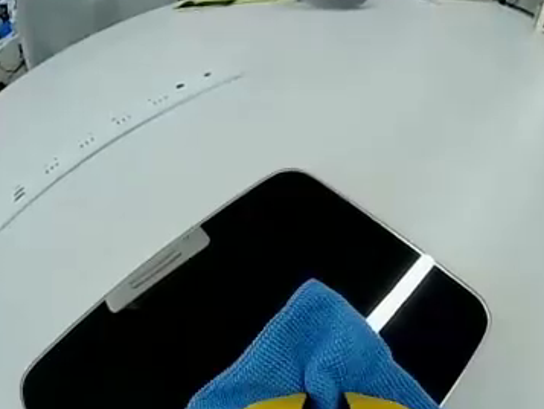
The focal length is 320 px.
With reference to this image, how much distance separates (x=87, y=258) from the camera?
0.618ft

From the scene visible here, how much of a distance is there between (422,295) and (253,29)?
1.511ft

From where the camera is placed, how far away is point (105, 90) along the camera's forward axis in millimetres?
361

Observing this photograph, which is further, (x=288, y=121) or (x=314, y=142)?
(x=288, y=121)

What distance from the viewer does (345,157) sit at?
231 millimetres

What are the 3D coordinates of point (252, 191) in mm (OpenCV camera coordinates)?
(-13, -8, 206)

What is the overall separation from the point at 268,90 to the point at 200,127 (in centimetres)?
8.1

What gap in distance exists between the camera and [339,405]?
9.6cm

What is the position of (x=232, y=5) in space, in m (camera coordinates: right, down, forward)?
(-0.101, -0.442, 0.613)

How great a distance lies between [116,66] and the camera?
422 mm

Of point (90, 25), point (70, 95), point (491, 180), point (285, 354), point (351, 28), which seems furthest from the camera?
point (90, 25)

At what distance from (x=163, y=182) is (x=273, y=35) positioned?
313 mm

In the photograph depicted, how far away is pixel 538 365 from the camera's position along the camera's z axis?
0.380 ft

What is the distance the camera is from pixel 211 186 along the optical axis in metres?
0.220

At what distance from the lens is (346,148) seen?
0.238 m

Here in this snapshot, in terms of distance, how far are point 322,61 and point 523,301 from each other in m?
0.320

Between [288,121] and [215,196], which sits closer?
[215,196]

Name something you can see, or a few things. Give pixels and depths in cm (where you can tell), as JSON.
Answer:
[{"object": "mirror", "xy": [208, 322]}, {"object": "blue cloth", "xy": [314, 345], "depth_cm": 11.2}, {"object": "small pale tag", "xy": [159, 269], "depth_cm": 17.3}]
